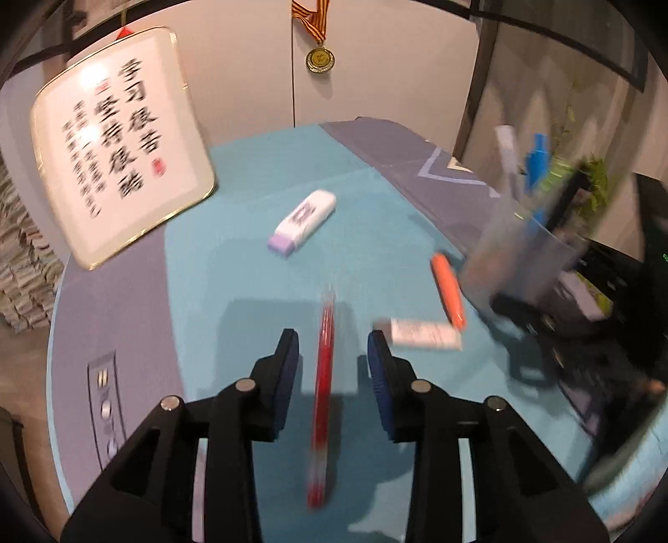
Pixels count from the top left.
Query: Sorting items by how far they are from the camera, closest first, does the white-and-purple correction tape come after the medal?
Result: no
Query: With the camera turning rightward, would whatever is at the centre of the current view leave the shot later or earlier than the cup?
Result: earlier
Query: Turned upside down by a half turn, would the image show the cup in its left half?
Result: yes
Query: When painting this scene from back to front, would the white eraser be painted after the medal?
Result: yes
Query: Tapping the white eraser on its left side as the camera sees it: will that move the white eraser away from the medal?
Result: yes
Query: If the photo is trimmed a little at a time from the top, which of the white-and-purple correction tape or the white eraser gets cut off first?
Result: the white-and-purple correction tape
